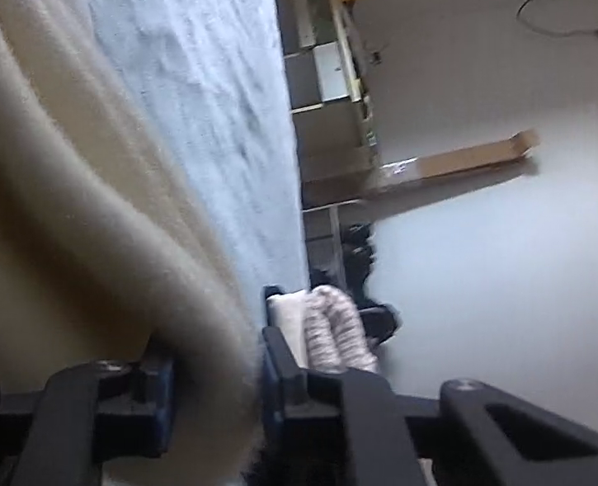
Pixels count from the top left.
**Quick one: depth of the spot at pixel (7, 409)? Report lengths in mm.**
about 84 mm

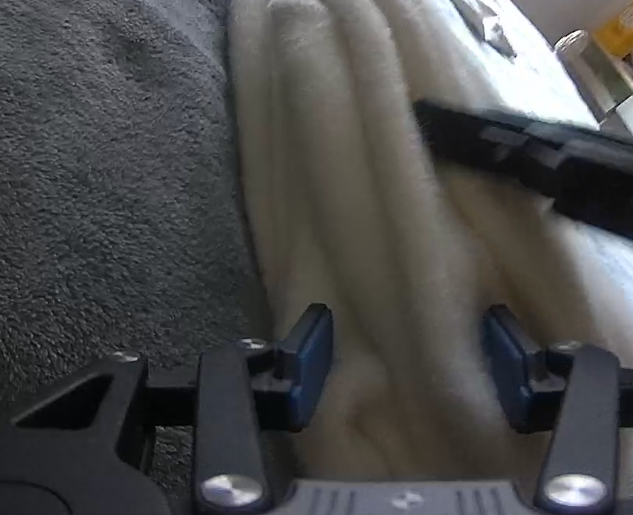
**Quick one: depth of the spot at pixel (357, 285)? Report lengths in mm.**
about 159 mm

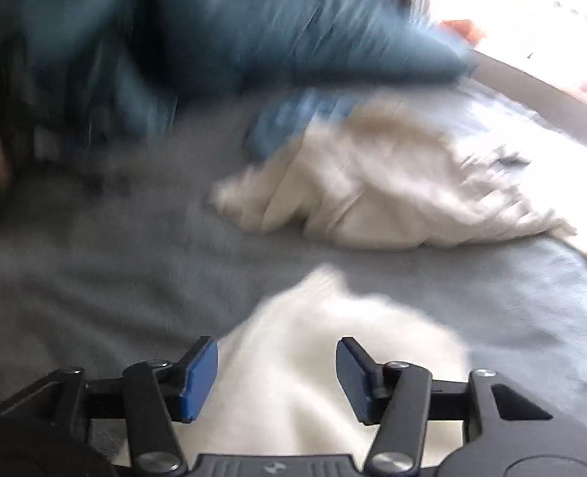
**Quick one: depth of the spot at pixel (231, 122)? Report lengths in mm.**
about 637 mm

